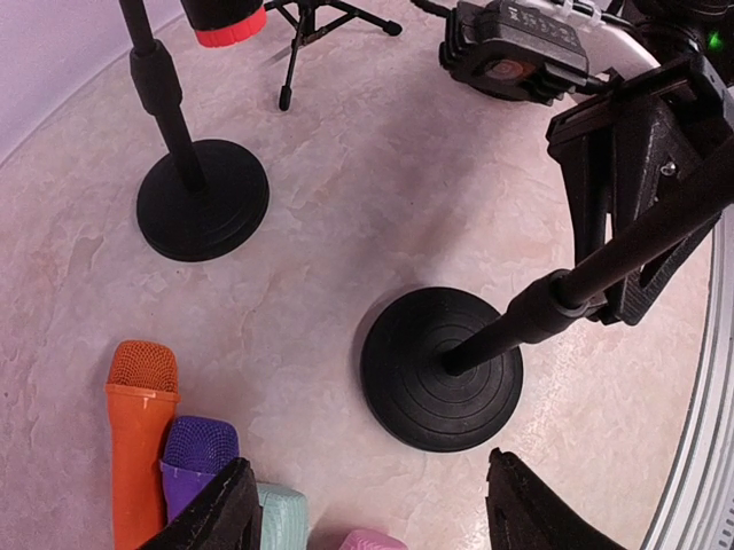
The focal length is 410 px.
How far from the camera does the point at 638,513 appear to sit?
0.23m

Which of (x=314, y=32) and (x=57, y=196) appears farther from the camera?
(x=314, y=32)

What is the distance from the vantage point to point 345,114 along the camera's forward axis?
1.167 feet

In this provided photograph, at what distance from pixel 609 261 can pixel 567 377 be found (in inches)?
8.10

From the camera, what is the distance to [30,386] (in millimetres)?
227

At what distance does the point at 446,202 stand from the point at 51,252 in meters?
0.34

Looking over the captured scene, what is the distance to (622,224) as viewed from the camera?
0.12 meters

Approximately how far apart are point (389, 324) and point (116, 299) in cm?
20.4

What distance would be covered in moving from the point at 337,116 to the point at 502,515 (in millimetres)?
345

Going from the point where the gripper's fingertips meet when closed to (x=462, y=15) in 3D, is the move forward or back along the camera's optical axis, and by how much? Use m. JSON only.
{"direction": "forward", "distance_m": 0.024}

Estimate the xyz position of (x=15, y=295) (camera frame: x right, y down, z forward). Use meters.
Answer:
(-0.300, 0.016, 0.252)

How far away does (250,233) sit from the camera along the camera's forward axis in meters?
0.29

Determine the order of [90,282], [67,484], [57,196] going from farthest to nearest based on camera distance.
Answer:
1. [57,196]
2. [90,282]
3. [67,484]

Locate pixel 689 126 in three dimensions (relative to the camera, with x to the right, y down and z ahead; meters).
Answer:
(0.129, -0.060, 0.118)

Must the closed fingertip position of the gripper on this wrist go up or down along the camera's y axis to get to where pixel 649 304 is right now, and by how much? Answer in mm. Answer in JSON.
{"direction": "up", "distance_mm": 40}

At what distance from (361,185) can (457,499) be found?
9.68 inches

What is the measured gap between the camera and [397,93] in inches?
14.74

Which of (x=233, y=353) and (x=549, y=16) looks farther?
(x=233, y=353)

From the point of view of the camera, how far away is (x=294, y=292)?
28.1 cm

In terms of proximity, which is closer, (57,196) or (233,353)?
(233,353)

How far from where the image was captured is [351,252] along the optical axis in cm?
29.8

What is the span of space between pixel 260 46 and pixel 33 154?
0.28 meters

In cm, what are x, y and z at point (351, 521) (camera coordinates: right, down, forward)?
(-1.1, 15.5, 22.3)

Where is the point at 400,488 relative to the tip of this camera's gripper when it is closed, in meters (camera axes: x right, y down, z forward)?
(0.020, 0.085, 0.140)

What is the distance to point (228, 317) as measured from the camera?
10.58 inches

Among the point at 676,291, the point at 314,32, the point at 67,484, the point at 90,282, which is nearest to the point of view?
the point at 67,484

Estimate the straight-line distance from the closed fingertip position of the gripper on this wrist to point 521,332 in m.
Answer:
0.09
